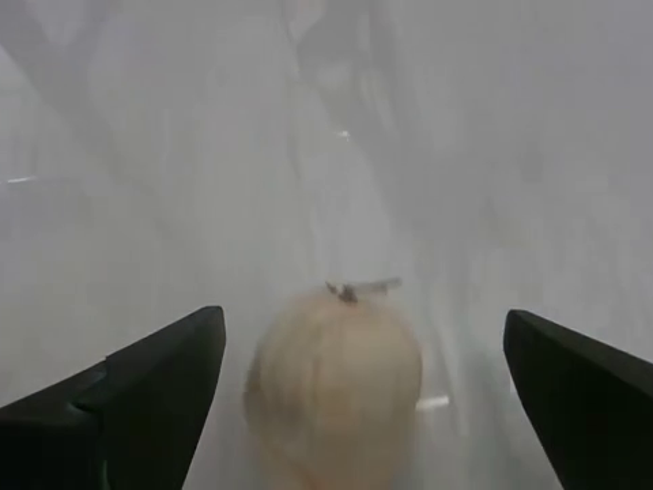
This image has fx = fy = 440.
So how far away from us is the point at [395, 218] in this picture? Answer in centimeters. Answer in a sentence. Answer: It's roughly 14.7 centimeters from the lens.
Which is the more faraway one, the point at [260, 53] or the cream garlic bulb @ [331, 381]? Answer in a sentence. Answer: The point at [260, 53] is more distant.
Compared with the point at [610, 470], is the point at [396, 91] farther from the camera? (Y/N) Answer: Y.
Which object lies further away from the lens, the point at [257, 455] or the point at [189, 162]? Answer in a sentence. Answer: The point at [189, 162] lies farther out.
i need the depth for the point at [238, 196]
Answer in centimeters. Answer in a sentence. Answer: I'd estimate 15.4 centimeters.
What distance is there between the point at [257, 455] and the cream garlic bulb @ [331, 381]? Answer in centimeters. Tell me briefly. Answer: Best guess: 4.5 centimeters.
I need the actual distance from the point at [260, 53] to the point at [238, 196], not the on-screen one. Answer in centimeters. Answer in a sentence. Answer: The distance is about 7.1 centimeters.
